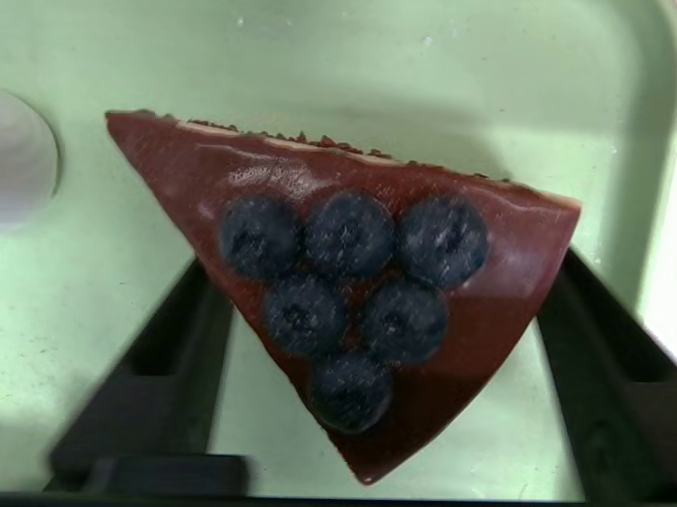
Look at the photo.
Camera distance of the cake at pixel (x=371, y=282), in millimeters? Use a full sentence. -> The distance from the camera to the cake at pixel (x=371, y=282) is 85 millimeters.
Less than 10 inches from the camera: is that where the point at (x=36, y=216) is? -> Yep
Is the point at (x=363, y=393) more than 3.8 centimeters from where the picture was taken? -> Yep
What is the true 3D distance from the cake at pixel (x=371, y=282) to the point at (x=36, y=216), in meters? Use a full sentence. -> The real-world distance between the cake at pixel (x=371, y=282) and the point at (x=36, y=216) is approximately 0.106 meters.
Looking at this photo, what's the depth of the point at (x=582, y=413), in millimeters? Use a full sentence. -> In this image, the depth of the point at (x=582, y=413) is roughly 88 millimeters.
